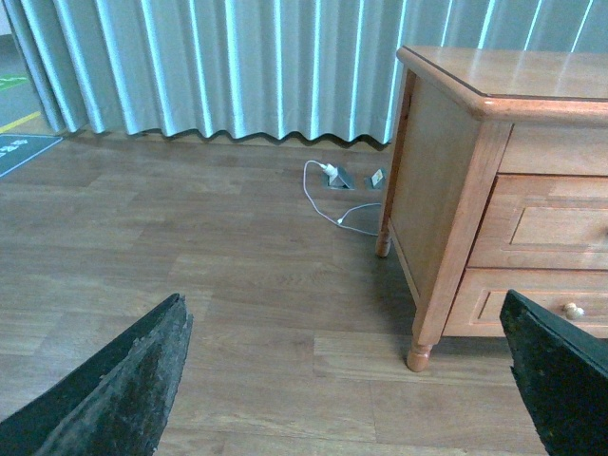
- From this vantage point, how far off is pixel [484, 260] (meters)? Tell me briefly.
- Relative to the camera, pixel [484, 260] sits at a depth of 0.546 m.
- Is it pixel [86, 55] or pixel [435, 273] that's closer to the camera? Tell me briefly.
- Comparing pixel [86, 55] and pixel [435, 273], the smaller distance from the camera belongs to pixel [435, 273].
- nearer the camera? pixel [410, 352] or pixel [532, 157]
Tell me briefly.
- Between pixel [410, 352] and pixel [532, 157], the one closer to the camera is pixel [532, 157].
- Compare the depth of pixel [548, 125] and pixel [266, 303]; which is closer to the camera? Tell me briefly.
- Depth-wise, of pixel [548, 125] and pixel [266, 303], the nearer is pixel [548, 125].
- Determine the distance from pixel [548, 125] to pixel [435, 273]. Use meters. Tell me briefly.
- The 3D distance between pixel [548, 125] and pixel [435, 273] comes to 0.247 m.
